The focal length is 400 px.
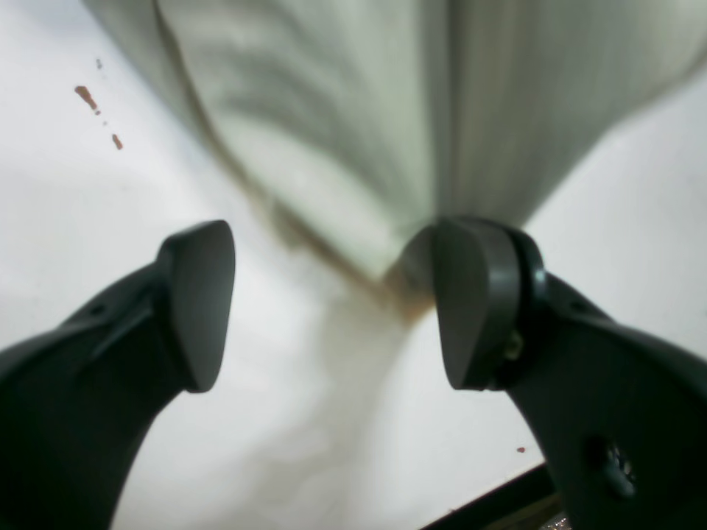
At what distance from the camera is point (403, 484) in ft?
0.488

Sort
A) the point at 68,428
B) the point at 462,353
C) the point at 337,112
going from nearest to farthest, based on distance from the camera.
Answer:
the point at 68,428, the point at 462,353, the point at 337,112

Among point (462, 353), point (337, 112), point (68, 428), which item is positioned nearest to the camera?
point (68, 428)

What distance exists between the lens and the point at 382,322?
5.44 inches

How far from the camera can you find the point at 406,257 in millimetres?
131

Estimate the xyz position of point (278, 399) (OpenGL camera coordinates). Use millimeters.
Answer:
(-28, -49, -145)

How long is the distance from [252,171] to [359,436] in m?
0.100

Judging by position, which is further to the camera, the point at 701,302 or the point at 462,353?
the point at 701,302

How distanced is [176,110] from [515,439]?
16.1 cm

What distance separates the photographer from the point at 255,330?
5.56 inches

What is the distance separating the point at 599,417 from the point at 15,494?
0.089 metres

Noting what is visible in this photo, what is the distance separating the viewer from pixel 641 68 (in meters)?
0.113

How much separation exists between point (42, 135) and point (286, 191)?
85 mm

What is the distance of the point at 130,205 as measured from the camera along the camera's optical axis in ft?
0.441

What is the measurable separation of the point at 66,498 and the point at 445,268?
0.088m

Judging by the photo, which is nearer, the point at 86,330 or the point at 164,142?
the point at 86,330

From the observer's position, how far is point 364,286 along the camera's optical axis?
0.137 meters

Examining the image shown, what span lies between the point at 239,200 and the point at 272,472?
0.102 m

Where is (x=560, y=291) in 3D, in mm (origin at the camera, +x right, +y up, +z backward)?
(41, -5, -79)

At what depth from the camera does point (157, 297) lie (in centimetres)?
7.8

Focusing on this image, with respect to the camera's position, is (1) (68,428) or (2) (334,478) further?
(2) (334,478)

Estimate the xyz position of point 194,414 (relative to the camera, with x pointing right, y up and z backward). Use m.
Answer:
(-0.061, -0.057, -0.150)

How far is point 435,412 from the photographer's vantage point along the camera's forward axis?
143 millimetres
